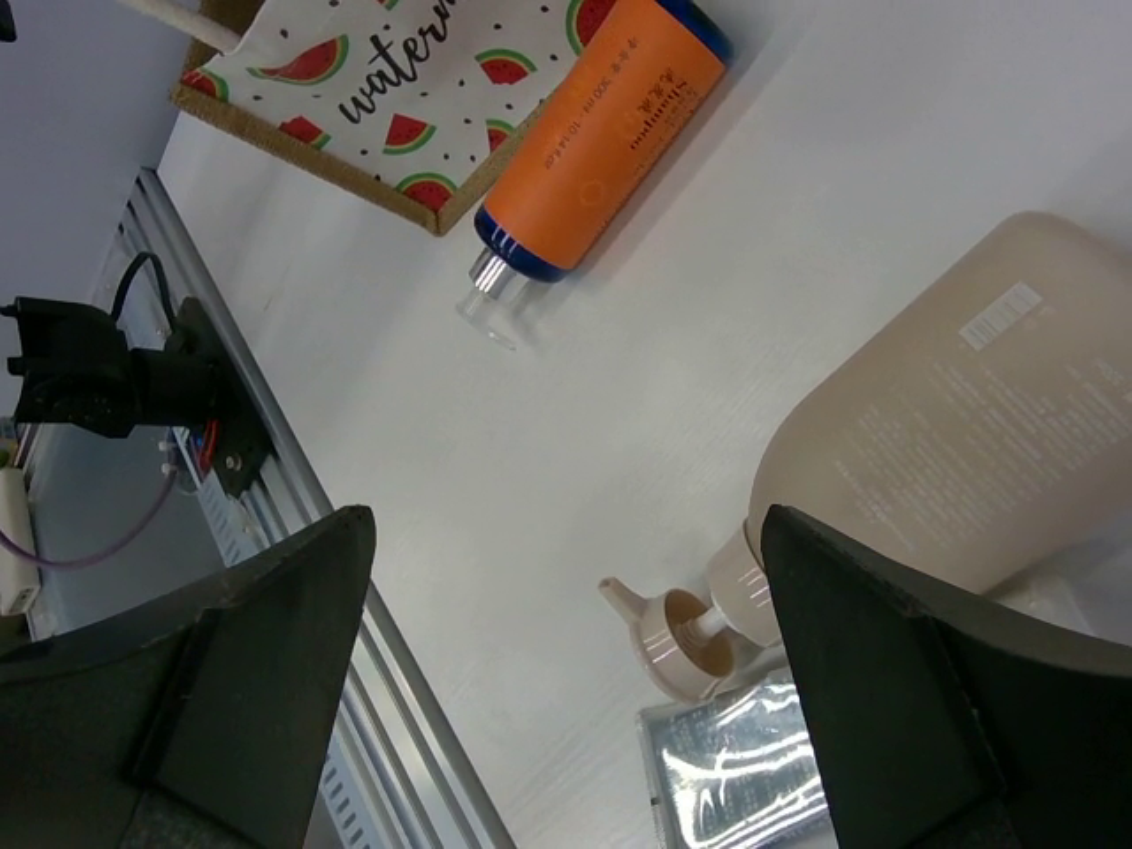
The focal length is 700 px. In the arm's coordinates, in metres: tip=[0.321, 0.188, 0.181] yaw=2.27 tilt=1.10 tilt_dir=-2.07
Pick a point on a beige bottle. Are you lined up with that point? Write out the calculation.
Beige bottle: pixel (938, 425)
Where the gripper would land, going straight down: (815, 513)
Offset right in the image ≈ 0.057 m
Offset up in the image ≈ 0.026 m
Image right, in the arm's axes = (cos(yaw), sin(yaw)) = (cos(2.27), sin(2.27)) = (-0.644, 0.765)
Image up, in the arm's axes = (-sin(yaw), cos(yaw)) = (-0.765, -0.644)
Move = offset right × image right + offset up × image up = 0.057 × (-0.644, 0.765) + 0.026 × (-0.765, -0.644) = (-0.057, 0.027) m
Goal = tip + move = (0.321, 0.188) + (-0.057, 0.027) = (0.264, 0.215) m
Distance to move = √((-0.057)² + 0.027²) = 0.063 m
Lined up (within 0.02 m)? 0.063 ≥ 0.02, so no
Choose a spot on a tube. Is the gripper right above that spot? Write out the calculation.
Tube: pixel (743, 779)
Where the gripper would land, going straight down: (815, 513)
Offset right in the image ≈ -0.026 m
Offset up in the image ≈ -0.105 m
Image right, in the arm's axes = (cos(yaw), sin(yaw)) = (cos(2.27), sin(2.27)) = (-0.644, 0.765)
Image up, in the arm's axes = (-sin(yaw), cos(yaw)) = (-0.765, -0.644)
Move = offset right × image right + offset up × image up = -0.026 × (-0.644, 0.765) + (-0.105) × (-0.765, -0.644) = (0.097, 0.048) m
Goal = tip + move = (0.321, 0.188) + (0.097, 0.048) = (0.418, 0.236) m
Distance to move = √(0.097² + 0.048²) = 0.108 m
Lined up (within 0.02 m)? 0.108 ≥ 0.02, so no
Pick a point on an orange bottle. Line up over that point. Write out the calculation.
Orange bottle: pixel (602, 133)
Where the gripper would land, going straight down: (815, 513)
Offset right in the image ≈ -0.069 m
Offset up in the image ≈ 0.168 m
Image right, in the arm's axes = (cos(yaw), sin(yaw)) = (cos(2.27), sin(2.27)) = (-0.644, 0.765)
Image up, in the arm's axes = (-sin(yaw), cos(yaw)) = (-0.765, -0.644)
Move = offset right × image right + offset up × image up = -0.069 × (-0.644, 0.765) + 0.168 × (-0.765, -0.644) = (-0.084, -0.161) m
Goal = tip + move = (0.321, 0.188) + (-0.084, -0.161) = (0.237, 0.027) m
Distance to move = √((-0.084)² + (-0.161)²) = 0.182 m
Lined up already (within 0.02 m)? 0.182 ≥ 0.02, so no
